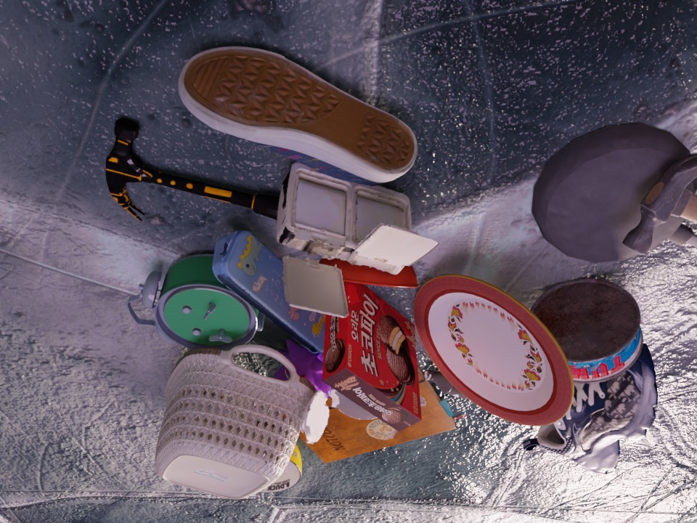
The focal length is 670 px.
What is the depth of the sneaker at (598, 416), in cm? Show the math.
Edges: (648, 347), (547, 450)
Real span parallel to the image plane ≈ 20.7 cm
Apparent span = √((648 − 547)² + (450 − 347)²) = 144 px
Distance = focal length × real span / apparent span = 670 × 20.7 / 144 = 96.3 cm
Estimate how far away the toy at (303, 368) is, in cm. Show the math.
Edges: (278, 370), (331, 389)
Real span parallel to the image plane ≈ 7.8 cm
Apparent span = √((331 − 278)² + (389 − 370)²) = 56 px
Distance = focal length × real span / apparent span = 670 × 7.8 / 56 = 93.3 cm
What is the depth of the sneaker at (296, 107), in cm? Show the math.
Edges: (182, 69), (417, 148)
Real span parallel to the image plane ≈ 24.5 cm
Apparent span = √((417 − 182)² + (148 − 69)²) = 248 px
Distance = focal length × real span / apparent span = 670 × 24.5 / 248 = 66.2 cm
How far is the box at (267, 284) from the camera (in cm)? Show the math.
Edges: (215, 244), (323, 328)
Real span parallel to the image plane ≈ 16.4 cm
Apparent span = √((323 − 215)² + (328 − 244)²) = 137 px
Distance = focal length × real span / apparent span = 670 × 16.4 / 137 = 80.2 cm
